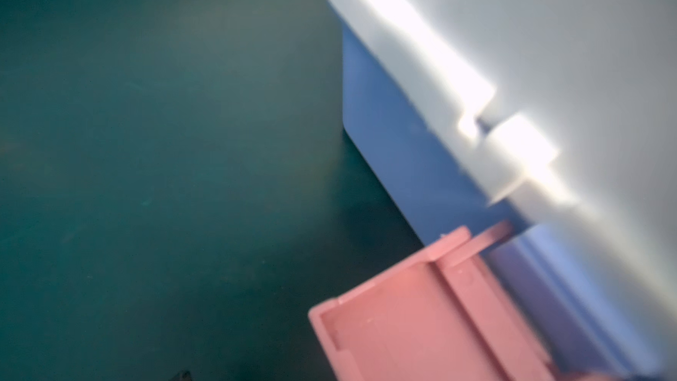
Give me the side offset to the white lid catch located at (515, 150), measured from the fingertips.
Options: left: 0.042 m | right: 0.042 m
Answer: right: 0.042 m
Looking at the wrist camera feed, what's the up/down separation between the white lid catch located at (515, 150) and the gripper's pointing line?
Options: up: 0.077 m | down: 0.077 m
Answer: up: 0.077 m
